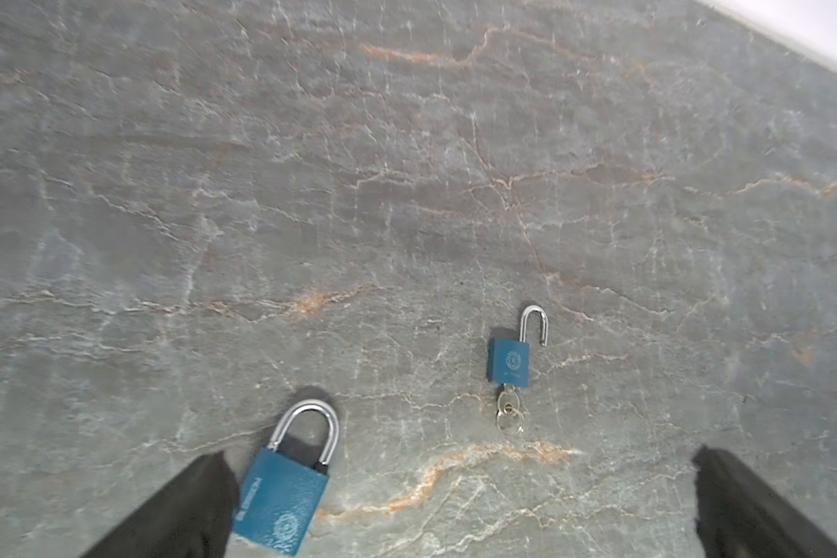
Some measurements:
<question>If grasping right here misses the larger blue padlock seen at (282, 499), should the retry be further to the left or right in the camera view?</question>
<answer>left</answer>
<question>With y pointing up, when moving the mouse from the larger blue padlock seen at (282, 499) to the key seen at (508, 409), is the vertical offset positive or negative?</question>
<answer>positive</answer>
<question>With y measured downward from the top of the image, whose center has the higher y number, the larger blue padlock seen at (282, 499) or the key seen at (508, 409)?</question>
<answer>the larger blue padlock</answer>
<question>If a robot asked for the item further left, in the camera's view, chose wrongly, which did it take, the key seen at (508, 409) or the larger blue padlock seen at (282, 499)?</question>
<answer>the key</answer>
